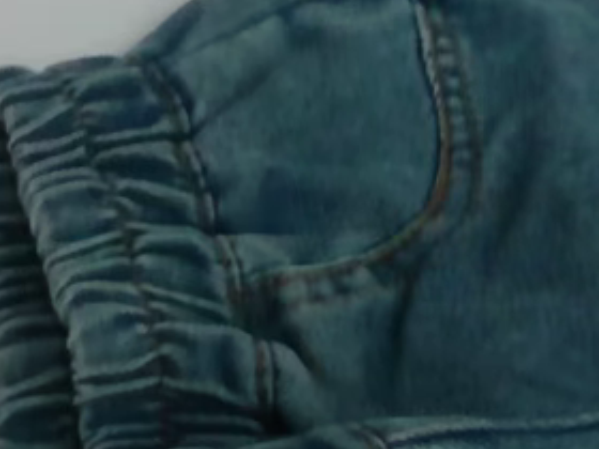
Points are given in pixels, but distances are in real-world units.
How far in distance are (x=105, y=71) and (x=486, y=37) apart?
105 mm

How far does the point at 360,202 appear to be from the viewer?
0.309 m

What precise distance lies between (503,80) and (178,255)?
0.361 feet

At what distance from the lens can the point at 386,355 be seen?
287 millimetres

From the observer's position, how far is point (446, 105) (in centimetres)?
33.3

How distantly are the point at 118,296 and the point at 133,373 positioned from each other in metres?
0.018

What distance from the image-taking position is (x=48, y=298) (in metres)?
0.269

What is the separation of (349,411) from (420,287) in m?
0.039

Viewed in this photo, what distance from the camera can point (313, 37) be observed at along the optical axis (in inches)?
12.99

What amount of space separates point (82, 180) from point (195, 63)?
0.049 m

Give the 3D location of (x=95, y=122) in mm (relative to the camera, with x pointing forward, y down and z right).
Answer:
(291, -23, -46)

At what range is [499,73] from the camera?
0.344 metres

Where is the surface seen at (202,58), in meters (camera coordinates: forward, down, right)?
(0.314, -0.040, -0.023)

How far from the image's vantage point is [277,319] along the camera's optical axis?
0.280 metres

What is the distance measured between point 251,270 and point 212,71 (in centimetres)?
5.5

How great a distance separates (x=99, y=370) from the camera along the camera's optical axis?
0.250 metres

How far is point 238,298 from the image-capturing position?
0.911ft

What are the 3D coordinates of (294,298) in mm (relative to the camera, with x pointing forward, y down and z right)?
(285, 16, -1)
